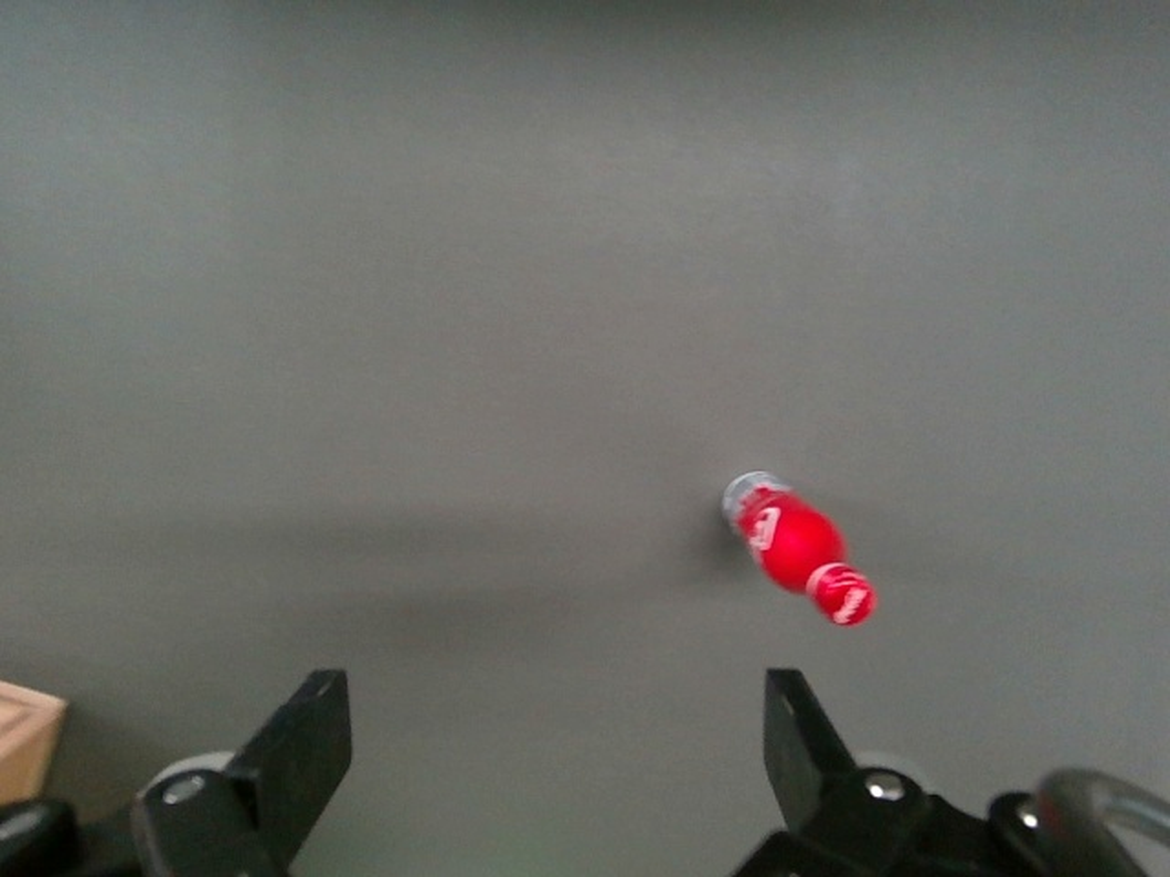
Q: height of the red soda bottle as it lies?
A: 18.7 cm
